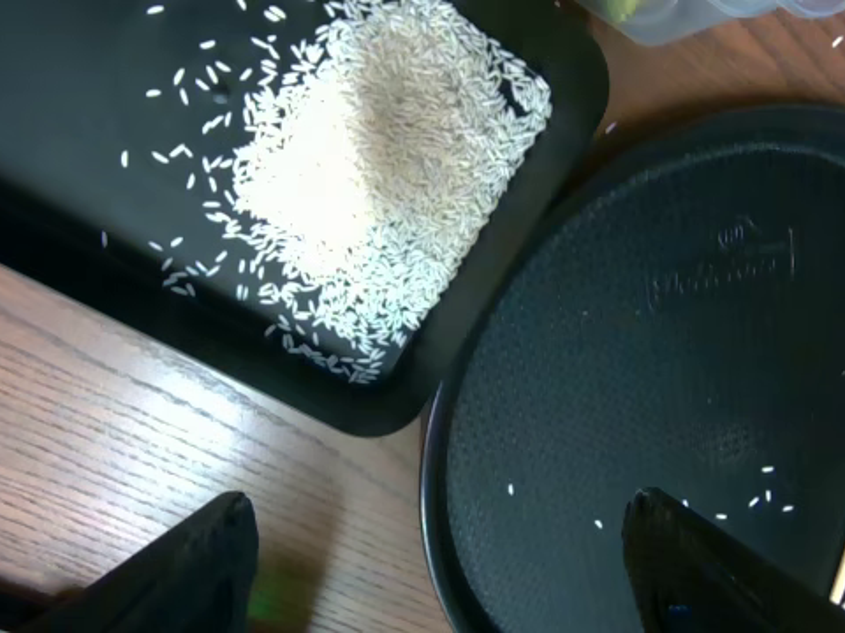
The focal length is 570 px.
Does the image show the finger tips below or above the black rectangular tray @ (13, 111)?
Below
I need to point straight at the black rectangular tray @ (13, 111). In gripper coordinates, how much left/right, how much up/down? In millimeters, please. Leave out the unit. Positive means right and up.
[-168, 47]
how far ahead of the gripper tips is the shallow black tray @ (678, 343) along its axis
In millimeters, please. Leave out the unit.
193
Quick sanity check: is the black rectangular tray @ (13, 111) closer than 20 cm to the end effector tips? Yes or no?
No
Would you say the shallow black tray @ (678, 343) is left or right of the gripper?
right
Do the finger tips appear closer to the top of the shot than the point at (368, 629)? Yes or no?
Yes
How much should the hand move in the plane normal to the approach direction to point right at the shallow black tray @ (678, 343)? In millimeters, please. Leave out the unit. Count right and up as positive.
[124, -72]
